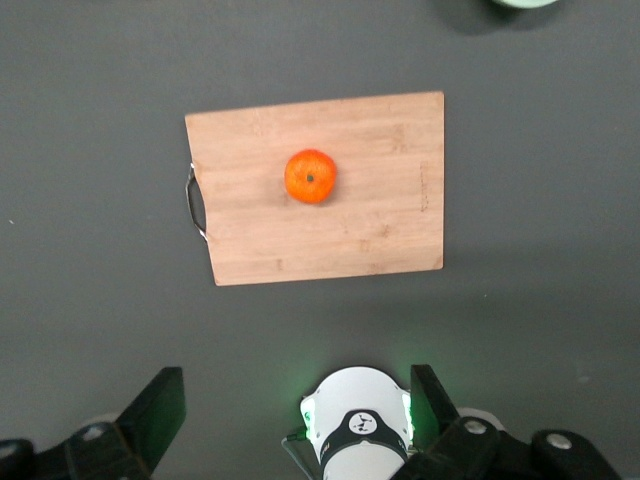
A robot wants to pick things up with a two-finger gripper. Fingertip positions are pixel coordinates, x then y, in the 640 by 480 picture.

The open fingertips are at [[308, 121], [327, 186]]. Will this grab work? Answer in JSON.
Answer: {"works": false, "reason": "finger_hits_object"}

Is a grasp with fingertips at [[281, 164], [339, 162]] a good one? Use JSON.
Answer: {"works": true}

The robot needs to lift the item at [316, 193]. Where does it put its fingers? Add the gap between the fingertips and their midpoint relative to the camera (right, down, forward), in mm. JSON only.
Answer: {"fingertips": [[278, 165], [341, 185]], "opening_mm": 83, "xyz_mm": [-16, -86, 489]}

